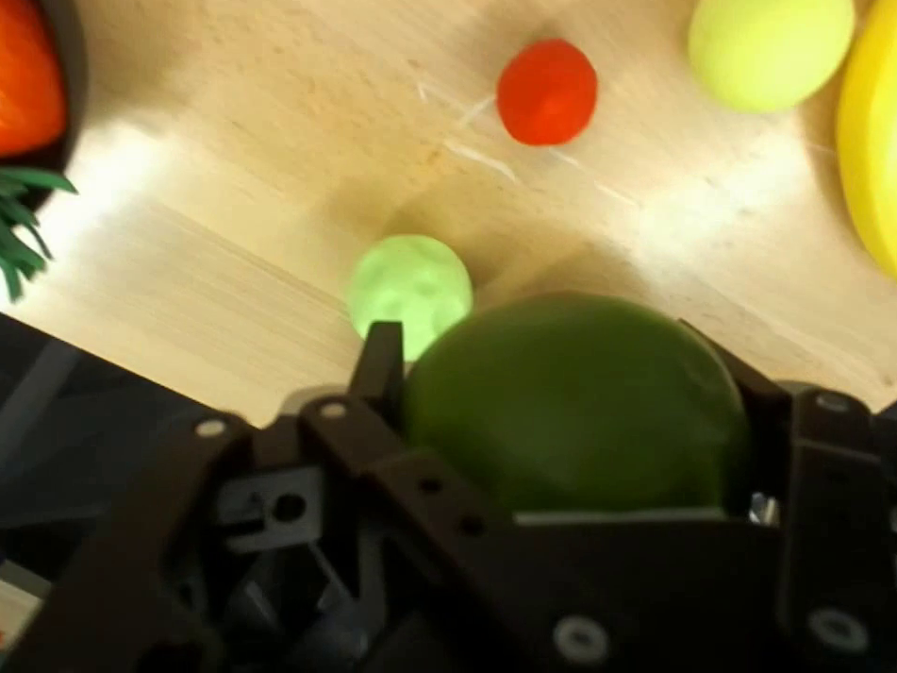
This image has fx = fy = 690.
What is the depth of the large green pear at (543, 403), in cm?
12.7
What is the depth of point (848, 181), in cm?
33.2
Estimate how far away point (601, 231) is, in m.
0.366
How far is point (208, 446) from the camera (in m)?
0.107
